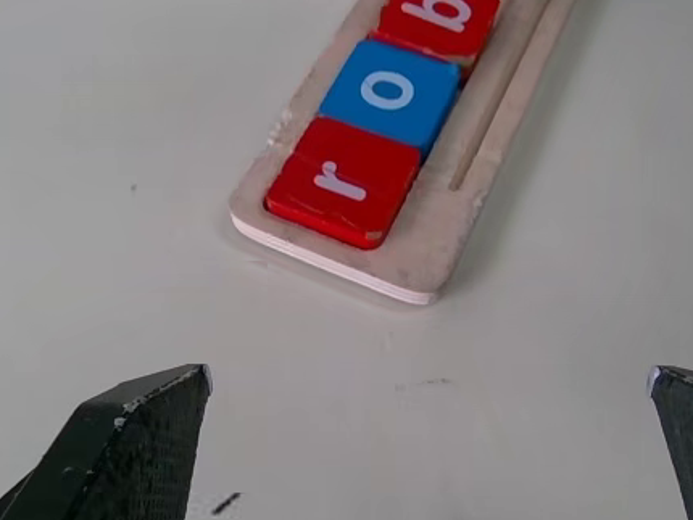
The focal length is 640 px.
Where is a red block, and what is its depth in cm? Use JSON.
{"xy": [344, 184], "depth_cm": 16.2}
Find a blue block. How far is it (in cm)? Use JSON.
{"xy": [394, 92], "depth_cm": 17.4}
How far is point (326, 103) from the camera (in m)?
0.17
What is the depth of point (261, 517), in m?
0.14
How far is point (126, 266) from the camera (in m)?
0.16
